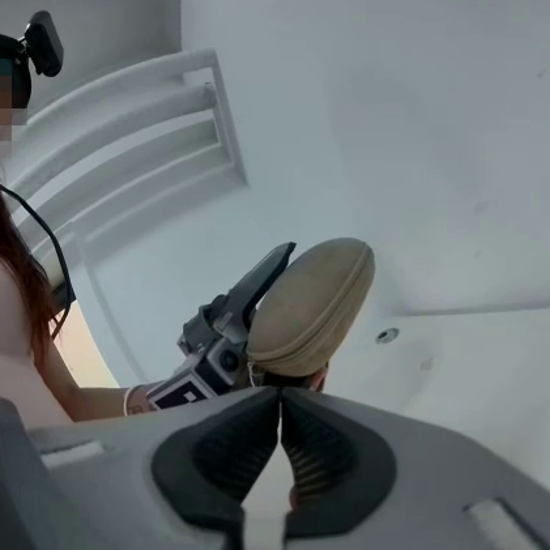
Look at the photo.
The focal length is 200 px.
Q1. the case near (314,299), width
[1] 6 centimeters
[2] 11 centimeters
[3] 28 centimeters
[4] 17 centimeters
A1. [1] 6 centimeters

